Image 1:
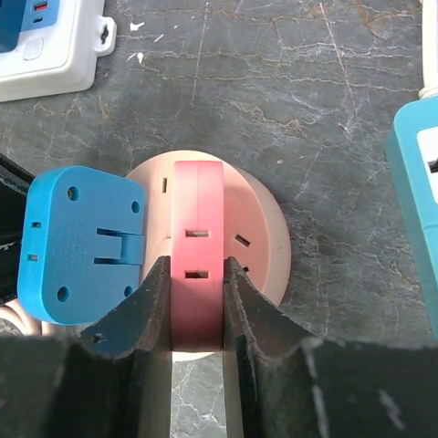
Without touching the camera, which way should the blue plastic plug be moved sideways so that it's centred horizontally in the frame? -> right
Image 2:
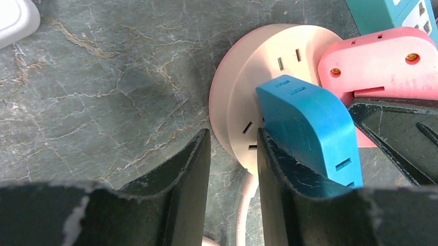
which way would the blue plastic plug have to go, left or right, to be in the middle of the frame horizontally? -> left
